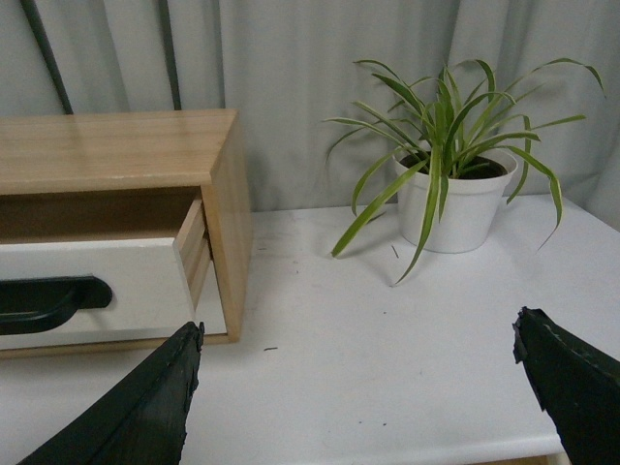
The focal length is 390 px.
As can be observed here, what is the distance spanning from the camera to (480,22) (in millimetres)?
602

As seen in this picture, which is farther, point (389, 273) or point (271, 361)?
point (389, 273)

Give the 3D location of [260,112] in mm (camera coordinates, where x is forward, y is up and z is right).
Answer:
(671, 216, -88)

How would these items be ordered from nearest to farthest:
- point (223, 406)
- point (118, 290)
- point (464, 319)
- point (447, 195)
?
point (118, 290)
point (223, 406)
point (464, 319)
point (447, 195)

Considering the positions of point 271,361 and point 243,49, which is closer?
point 271,361

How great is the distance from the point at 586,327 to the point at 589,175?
0.422 meters

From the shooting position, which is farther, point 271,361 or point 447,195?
point 447,195

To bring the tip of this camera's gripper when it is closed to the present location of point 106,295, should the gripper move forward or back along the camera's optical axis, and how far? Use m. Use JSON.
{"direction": "forward", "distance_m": 0.191}

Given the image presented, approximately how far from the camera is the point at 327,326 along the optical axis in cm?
50.8

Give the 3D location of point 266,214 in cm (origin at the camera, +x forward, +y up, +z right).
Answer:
(77.1, 4.5, -8.7)

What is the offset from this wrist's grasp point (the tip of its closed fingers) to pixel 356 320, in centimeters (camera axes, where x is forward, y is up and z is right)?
(41.8, -8.9, 5.3)

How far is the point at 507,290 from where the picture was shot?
0.565 metres

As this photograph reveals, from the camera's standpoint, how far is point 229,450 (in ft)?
1.198

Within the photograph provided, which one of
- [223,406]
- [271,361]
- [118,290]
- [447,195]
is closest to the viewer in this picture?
[118,290]

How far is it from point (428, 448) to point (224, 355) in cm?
24.7

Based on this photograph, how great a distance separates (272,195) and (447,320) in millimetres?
408

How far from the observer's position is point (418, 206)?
0.620 meters

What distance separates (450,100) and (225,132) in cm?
34.4

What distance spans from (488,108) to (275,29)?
14.19 inches

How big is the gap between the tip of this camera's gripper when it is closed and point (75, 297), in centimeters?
25.3

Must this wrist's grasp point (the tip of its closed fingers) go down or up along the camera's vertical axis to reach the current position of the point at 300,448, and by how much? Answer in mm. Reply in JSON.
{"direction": "down", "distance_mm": 179}

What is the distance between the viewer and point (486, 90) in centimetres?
65.7

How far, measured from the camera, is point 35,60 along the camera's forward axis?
0.603 meters

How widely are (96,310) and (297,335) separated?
0.255 m

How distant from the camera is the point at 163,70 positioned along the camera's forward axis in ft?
2.043

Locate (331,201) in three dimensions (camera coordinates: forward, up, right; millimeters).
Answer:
(785, 73, 43)

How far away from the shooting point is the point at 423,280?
587 mm
